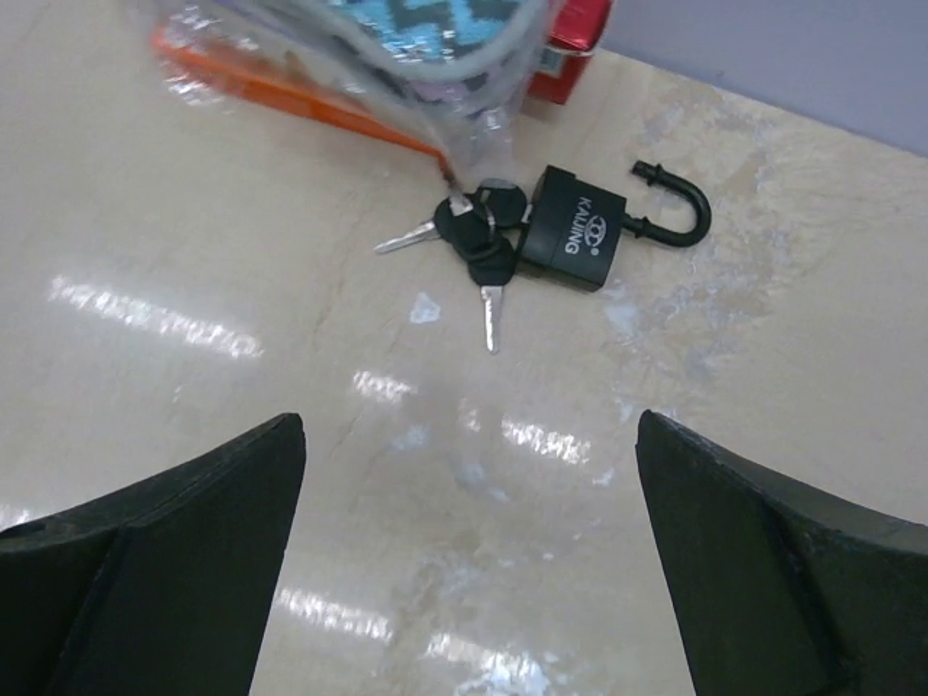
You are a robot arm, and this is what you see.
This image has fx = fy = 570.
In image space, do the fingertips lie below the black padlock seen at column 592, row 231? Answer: Yes.
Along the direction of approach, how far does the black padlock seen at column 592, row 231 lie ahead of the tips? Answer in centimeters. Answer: Roughly 15.7 cm ahead of the tips.
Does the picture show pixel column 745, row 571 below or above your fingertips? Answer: Pixel column 745, row 571 appears below the fingertips in the picture.
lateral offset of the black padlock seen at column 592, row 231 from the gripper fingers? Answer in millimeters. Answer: 62 mm right, approximately.
